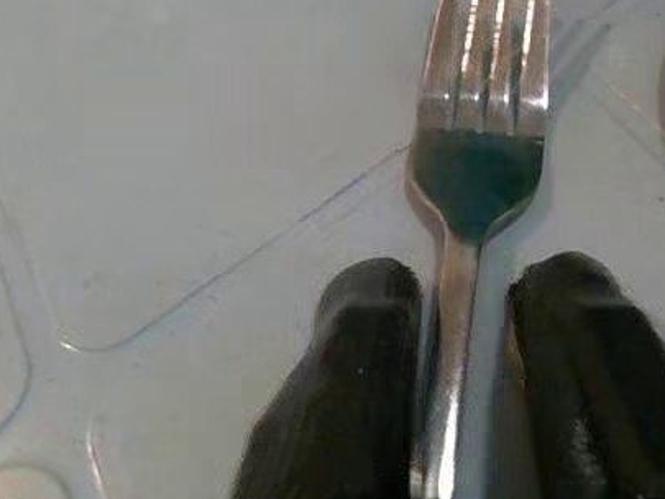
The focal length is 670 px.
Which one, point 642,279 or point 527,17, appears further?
point 527,17

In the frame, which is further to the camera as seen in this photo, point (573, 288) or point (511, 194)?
point (511, 194)

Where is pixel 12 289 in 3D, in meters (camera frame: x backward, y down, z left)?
(-0.115, 0.007, 0.052)

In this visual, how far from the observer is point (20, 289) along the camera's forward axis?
4.53 inches

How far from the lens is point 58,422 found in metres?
0.103

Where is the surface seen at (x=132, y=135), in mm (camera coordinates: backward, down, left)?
(-128, -21, 37)

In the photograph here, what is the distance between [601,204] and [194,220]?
69 mm

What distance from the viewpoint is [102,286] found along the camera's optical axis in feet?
0.372

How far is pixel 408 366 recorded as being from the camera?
0.253ft

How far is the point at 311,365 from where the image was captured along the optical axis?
0.261 ft

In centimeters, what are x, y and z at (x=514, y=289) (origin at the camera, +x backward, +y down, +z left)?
(-10.1, 0.6, -2.8)

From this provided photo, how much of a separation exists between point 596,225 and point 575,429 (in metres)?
0.051

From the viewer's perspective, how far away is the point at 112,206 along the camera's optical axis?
0.397ft

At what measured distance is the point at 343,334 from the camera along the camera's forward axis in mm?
82

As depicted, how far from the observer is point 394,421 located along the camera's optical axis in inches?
2.70

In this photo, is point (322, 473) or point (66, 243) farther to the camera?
point (66, 243)

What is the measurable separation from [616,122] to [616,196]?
1.5 centimetres

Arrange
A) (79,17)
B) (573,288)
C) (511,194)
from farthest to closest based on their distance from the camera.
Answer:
(79,17), (511,194), (573,288)

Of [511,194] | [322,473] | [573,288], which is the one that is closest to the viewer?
[322,473]

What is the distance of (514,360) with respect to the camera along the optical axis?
10.2 cm

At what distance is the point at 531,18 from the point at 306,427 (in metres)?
0.095

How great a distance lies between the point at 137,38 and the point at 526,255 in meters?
0.088

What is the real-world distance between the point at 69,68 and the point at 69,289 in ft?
0.159
